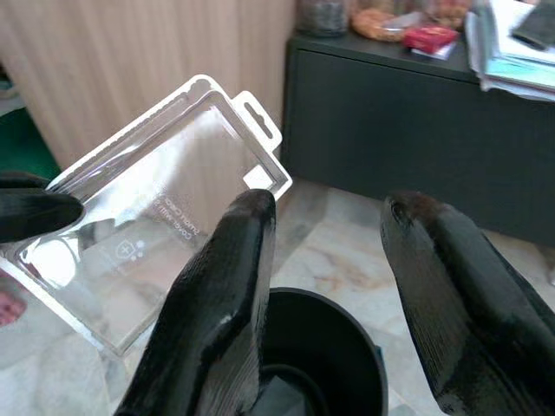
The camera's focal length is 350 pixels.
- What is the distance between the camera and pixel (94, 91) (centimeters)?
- Roughly 66.8 centimeters
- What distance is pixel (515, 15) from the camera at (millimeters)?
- Roughly 544 millimeters
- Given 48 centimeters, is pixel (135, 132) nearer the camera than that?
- Yes
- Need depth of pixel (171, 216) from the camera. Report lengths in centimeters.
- Roughly 23.7 centimeters
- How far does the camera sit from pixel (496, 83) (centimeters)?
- Roughly 54.6 centimeters
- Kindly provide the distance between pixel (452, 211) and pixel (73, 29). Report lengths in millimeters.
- Roughly 699 millimeters
